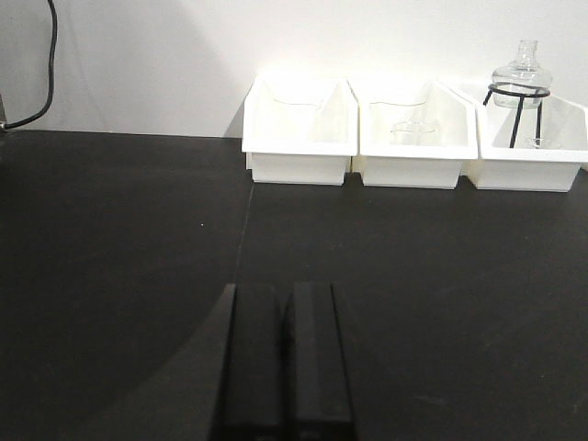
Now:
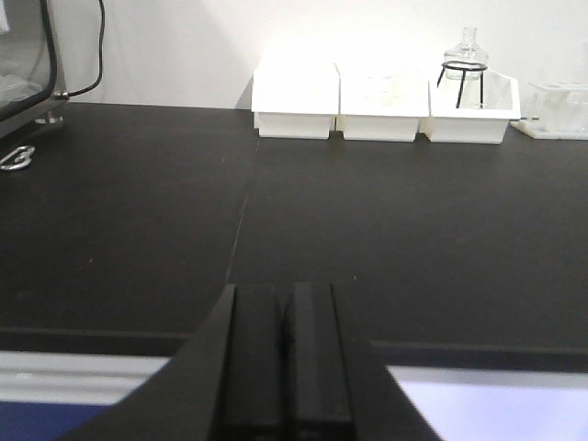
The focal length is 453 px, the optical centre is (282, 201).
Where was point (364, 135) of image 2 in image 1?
[389, 180]
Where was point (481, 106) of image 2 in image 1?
[539, 141]
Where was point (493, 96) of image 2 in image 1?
[554, 127]
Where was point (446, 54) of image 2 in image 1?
[494, 74]
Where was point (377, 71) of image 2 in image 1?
[400, 91]
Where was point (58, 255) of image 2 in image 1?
out of view
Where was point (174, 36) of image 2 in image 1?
[145, 48]
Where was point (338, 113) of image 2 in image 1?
[357, 153]
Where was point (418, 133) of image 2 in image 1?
[460, 177]
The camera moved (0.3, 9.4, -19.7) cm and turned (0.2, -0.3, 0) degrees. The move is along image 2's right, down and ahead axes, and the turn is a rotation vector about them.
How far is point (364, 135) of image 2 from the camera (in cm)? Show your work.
In image 1: (389, 180)
Lens distortion: small
Without the rotation = (389, 180) rotated by (-0.2, 0.3, 0) degrees = (391, 182)
Disparity in y = 182 - 135 = 47 px
Pixels from centre = 182 - 201 = -19 px
Depth = (focal length * move down - pixels from centre * move ahead) / disparity = (453 * 9.4 - (-19) * (-19.7)) / 47 = (4258.2 - 374.3) / 47 = 3883.9 / 47 = 82.6 cm
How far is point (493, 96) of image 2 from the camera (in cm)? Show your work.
In image 1: (554, 127)
Lens distortion: small
Without the rotation = (554, 127) rotated by (-0.2, 0.3, 0) degrees = (557, 128)
Disparity in x = 557 - 493 = 64 px
Pixels from centre = 557 - 282 = 275 px
Depth = (focal length * move right - pixels from centre * move ahead) / disparity = (453 * 0.3 - 275 * (-19.7)) / 64 = (135.9 - (-5417.5)) / 64 = 5553.4 / 64 = 86.8 cm
